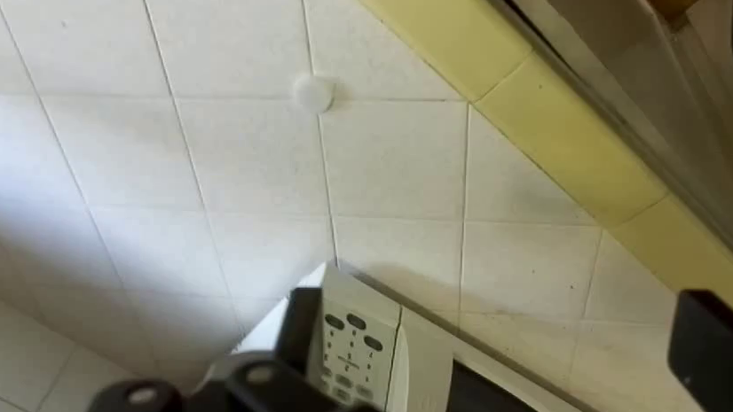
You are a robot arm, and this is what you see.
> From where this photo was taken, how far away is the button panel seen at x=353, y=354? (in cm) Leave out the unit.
49.4
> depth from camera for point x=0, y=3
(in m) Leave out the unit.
0.461
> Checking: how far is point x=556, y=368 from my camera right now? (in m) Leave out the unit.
0.615
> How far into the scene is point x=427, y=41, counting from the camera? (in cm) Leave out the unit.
42.9
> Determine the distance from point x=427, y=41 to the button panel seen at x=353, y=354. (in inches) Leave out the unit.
9.3
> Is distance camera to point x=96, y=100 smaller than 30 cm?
no
